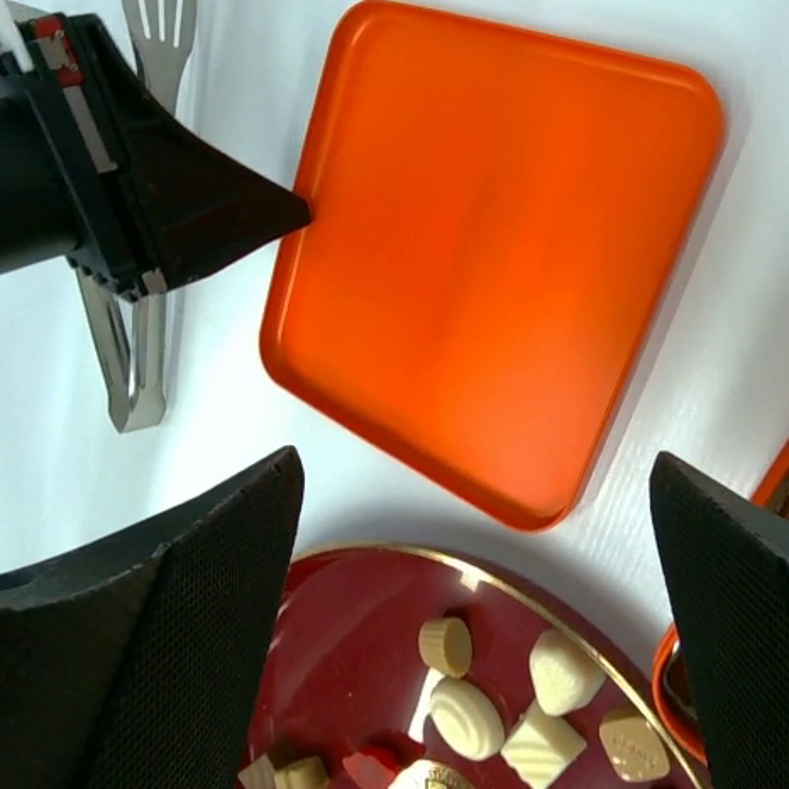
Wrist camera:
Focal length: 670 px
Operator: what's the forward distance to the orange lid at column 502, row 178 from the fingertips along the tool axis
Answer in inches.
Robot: 6.1 in from the fingertips.
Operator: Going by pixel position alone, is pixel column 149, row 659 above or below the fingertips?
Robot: Pixel column 149, row 659 appears below the fingertips in the frame.
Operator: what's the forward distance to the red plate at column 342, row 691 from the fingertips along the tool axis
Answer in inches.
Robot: 0.6 in from the fingertips.
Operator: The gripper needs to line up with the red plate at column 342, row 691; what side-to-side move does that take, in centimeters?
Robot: Probably 7.2 cm left.
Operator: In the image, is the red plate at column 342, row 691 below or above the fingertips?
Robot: In the image, the red plate at column 342, row 691 is below the fingertips.
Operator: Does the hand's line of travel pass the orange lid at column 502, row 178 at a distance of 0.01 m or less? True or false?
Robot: false
